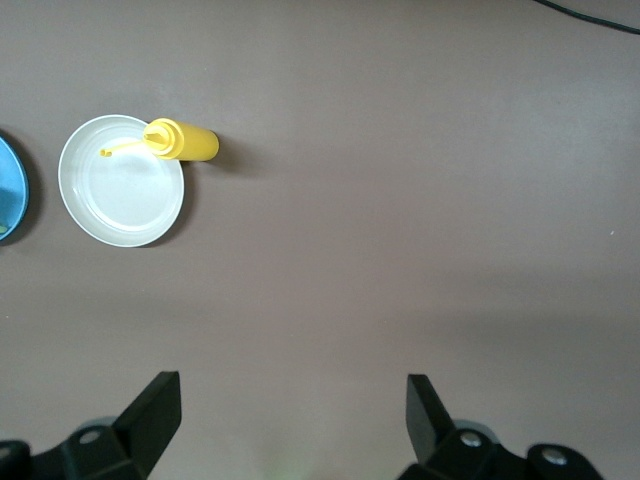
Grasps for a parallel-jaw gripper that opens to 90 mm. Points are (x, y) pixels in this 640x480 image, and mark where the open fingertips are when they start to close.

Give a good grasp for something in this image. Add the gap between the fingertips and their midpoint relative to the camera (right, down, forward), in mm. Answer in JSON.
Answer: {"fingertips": [[168, 168], [173, 111]], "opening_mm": 68, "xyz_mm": [-182, -122, 462]}

